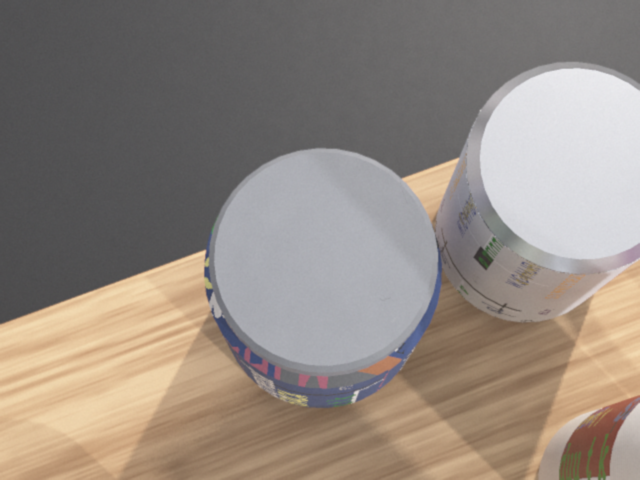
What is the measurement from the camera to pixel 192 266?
48.2cm

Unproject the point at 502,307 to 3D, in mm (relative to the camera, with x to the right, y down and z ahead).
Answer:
(72, 27, 452)

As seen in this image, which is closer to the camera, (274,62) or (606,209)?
(606,209)

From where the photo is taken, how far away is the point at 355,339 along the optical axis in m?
0.369

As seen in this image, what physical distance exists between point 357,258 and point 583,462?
0.104m

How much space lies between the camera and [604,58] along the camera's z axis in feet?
3.972

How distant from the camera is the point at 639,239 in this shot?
37.2 cm

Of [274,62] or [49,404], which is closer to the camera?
[49,404]

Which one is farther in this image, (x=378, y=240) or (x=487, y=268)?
(x=487, y=268)

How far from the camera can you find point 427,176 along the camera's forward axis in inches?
19.35

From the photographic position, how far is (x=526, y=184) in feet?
1.235

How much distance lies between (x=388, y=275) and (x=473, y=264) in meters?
0.062

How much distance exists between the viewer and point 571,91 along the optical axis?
38.4 cm

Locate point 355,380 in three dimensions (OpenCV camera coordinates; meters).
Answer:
(0.012, 0.047, 0.385)

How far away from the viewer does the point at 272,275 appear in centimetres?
37.3

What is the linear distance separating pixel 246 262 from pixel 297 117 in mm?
831

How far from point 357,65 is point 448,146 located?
0.130 m
